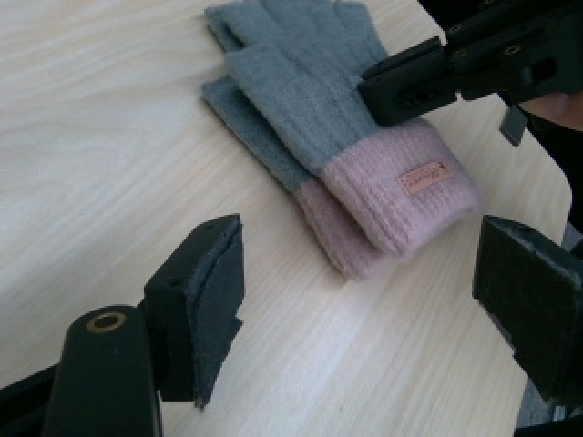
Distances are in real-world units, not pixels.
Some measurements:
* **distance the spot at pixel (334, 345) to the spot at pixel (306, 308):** 0.02 metres
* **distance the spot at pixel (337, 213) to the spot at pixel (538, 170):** 0.23 metres
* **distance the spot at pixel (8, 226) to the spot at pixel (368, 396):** 0.15 metres
